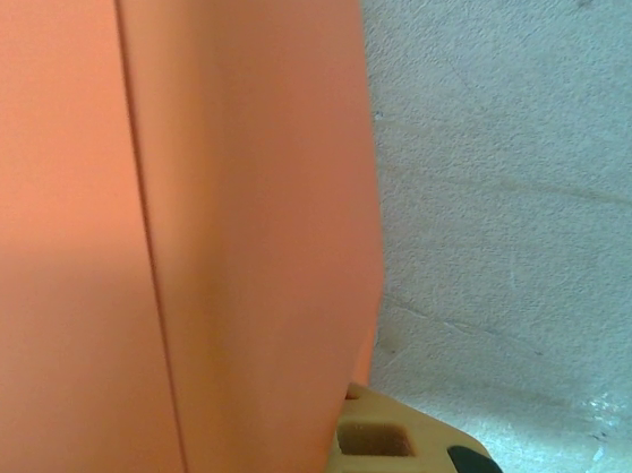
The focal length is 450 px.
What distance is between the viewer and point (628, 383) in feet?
0.299

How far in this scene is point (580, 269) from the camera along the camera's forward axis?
3.55 inches

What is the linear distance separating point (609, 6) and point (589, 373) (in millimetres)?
72

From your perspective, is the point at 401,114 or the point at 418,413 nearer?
the point at 418,413

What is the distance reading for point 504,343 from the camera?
3.81 inches

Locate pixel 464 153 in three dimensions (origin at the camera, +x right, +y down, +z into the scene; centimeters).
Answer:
(3.1, -1.7, 9.2)

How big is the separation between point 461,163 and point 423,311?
0.110 feet

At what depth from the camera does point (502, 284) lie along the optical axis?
9.5 centimetres

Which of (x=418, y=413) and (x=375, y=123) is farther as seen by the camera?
(x=375, y=123)

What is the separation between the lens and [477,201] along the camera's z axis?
0.093 meters

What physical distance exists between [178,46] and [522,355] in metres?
0.090

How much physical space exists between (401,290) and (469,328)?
0.055 feet

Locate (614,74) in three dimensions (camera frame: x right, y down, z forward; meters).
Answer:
(0.055, -0.030, 0.083)

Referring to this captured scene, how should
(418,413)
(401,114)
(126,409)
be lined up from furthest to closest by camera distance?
(401,114) → (418,413) → (126,409)

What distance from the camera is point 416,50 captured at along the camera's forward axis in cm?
9.2

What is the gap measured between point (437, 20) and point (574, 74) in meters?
0.028

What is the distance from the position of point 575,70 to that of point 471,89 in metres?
0.019

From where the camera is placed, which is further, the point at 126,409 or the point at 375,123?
the point at 375,123

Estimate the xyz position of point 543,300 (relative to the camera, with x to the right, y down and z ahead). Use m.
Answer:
(0.047, 0.013, 0.093)

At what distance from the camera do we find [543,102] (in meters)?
0.087

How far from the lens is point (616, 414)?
0.093m

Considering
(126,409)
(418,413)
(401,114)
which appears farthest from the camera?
(401,114)

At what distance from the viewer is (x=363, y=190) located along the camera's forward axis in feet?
0.294
